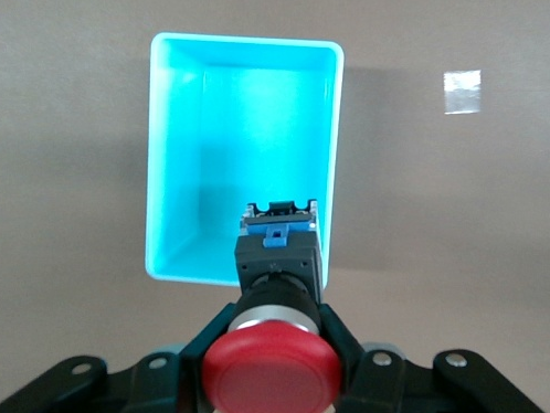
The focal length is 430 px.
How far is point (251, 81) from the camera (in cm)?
31.0
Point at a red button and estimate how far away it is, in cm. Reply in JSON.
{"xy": [270, 372], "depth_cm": 11.0}
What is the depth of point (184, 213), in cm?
29.6
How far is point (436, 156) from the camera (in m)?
0.309
